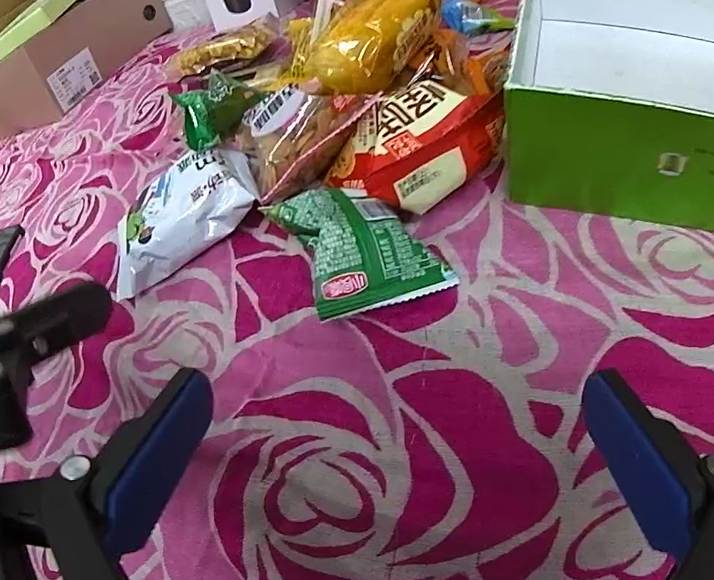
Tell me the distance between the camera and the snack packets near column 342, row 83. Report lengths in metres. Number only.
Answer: 0.204
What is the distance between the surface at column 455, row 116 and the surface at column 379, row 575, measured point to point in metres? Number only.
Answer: 0.184
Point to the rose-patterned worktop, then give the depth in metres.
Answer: column 415, row 548, 0.125 m
